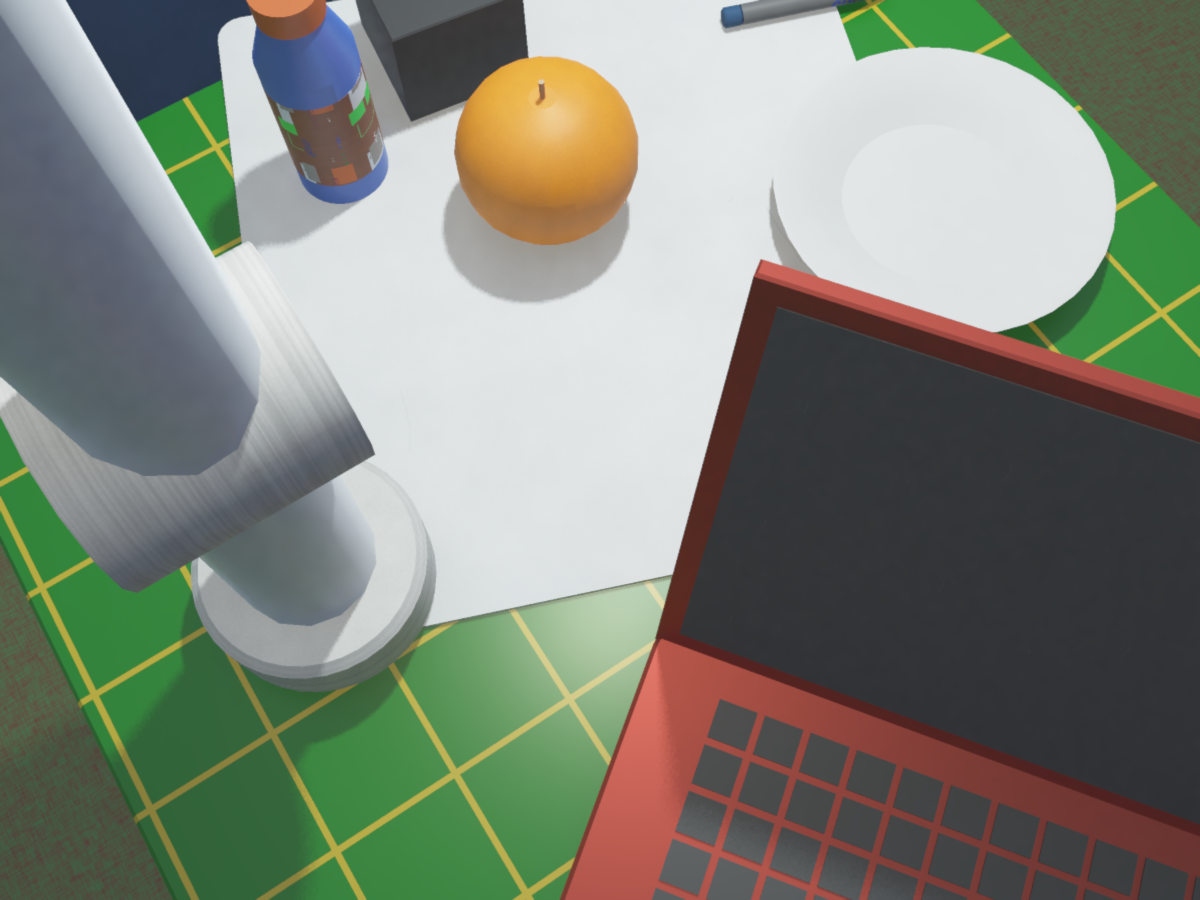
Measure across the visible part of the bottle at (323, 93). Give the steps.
Actual size: about 4.3 cm
Edge pixels: (272, 109), (366, 81)
Apparent size = sqrt((366 - 272)^2 + (109 - 81)^2) = 98 px
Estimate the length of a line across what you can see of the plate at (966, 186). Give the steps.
Actual size: about 15.8 cm
Edge pixels: (784, 129), (1111, 232)
Apparent size = sqrt((1111 - 784)^2 + (232 - 129)^2) = 343 px
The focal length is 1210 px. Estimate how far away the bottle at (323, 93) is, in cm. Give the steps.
Distance from the camera = focal length * actual size / apparent size = 1210 * 4.3 / 98 = 53.1 cm
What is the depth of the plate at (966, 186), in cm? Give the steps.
Distance from the camera = focal length * actual size / apparent size = 1210 * 15.8 / 343 = 55.7 cm
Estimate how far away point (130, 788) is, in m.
0.484
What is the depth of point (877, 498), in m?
0.387
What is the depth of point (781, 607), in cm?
44.8
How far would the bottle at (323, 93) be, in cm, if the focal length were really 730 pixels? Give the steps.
Distance from the camera = focal length * actual size / apparent size = 730 * 4.3 / 98 = 32.0 cm
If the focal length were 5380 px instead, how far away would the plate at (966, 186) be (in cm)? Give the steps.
Distance from the camera = focal length * actual size / apparent size = 5380 * 15.8 / 343 = 247.8 cm
